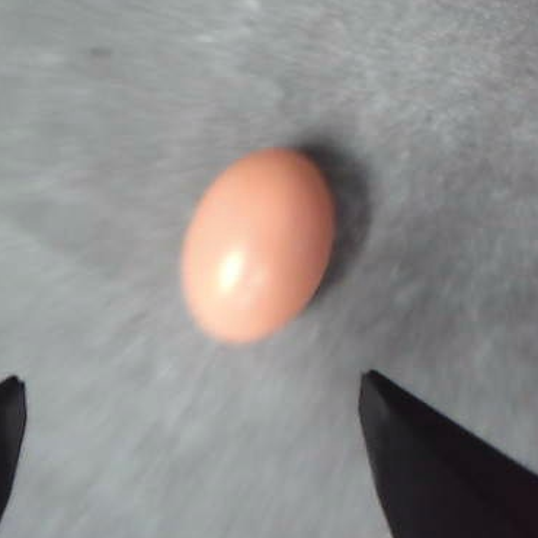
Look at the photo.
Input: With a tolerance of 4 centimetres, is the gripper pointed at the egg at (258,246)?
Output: yes
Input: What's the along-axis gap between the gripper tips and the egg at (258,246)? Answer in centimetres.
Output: 7.0 centimetres.
